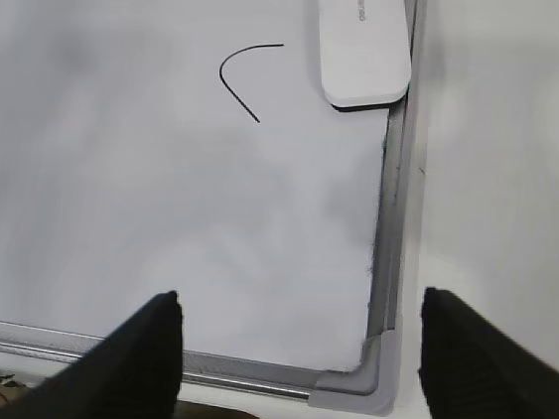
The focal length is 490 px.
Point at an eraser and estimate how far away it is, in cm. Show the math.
Pixel: (365, 49)
Edges: (320, 54), (409, 54)
Size in pixels = 409 − 320 = 89 px
True size ≈ 6.2 cm
Depth = focal length × true size / size in pixels = 490 × 6.2 / 89 = 34.1 cm
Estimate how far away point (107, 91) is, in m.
0.386
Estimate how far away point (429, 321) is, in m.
0.112
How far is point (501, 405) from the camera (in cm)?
8.0
